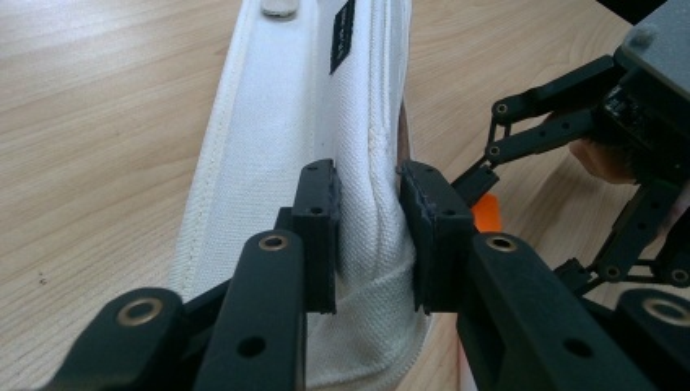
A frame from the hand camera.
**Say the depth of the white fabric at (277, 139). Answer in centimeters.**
It's about 20.1 cm away.

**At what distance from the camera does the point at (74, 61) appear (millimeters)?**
200 mm or so.

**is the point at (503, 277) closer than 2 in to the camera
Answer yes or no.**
No

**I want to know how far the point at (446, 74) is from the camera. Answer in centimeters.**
Estimated at 28.6 cm.

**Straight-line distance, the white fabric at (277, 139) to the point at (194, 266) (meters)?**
About 0.082 m.

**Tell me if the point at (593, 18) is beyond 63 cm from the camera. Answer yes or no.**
No

